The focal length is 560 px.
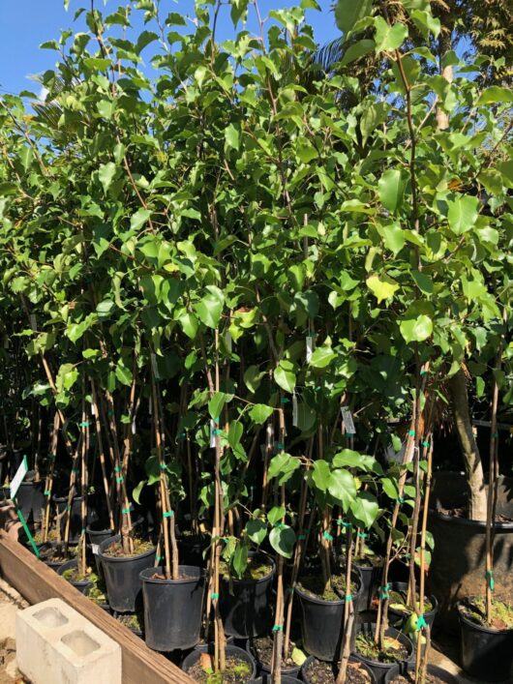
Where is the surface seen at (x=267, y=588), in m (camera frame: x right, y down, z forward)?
(0.04, 0.99, 2.27)

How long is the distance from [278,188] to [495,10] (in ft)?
44.5

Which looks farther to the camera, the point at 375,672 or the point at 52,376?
the point at 52,376

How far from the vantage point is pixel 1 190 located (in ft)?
6.66

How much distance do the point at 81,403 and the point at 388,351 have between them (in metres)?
1.80

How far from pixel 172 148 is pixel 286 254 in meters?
0.87

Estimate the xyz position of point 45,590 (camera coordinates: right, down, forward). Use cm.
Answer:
(-104, 123, 278)

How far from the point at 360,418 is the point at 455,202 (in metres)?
1.17

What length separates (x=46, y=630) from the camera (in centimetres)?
223

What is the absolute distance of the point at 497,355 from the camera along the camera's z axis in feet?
7.14

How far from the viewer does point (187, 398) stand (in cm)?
267

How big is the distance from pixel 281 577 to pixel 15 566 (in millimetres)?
1835

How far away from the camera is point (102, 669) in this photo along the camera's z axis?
2025 millimetres

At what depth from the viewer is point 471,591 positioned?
262cm

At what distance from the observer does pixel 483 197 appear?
6.29ft

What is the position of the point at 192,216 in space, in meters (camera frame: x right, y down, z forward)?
(-0.22, -0.43, 1.91)

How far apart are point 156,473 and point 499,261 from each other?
64.1 inches

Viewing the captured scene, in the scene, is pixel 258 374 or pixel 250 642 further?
pixel 250 642

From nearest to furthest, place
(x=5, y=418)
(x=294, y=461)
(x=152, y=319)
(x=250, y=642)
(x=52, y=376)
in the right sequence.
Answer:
(x=294, y=461) < (x=152, y=319) < (x=250, y=642) < (x=52, y=376) < (x=5, y=418)

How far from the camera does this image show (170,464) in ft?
8.13

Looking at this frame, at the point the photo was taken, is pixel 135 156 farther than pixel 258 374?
Yes

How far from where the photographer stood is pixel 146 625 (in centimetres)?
233

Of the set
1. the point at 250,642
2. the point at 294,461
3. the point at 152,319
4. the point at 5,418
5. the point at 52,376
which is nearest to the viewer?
the point at 294,461
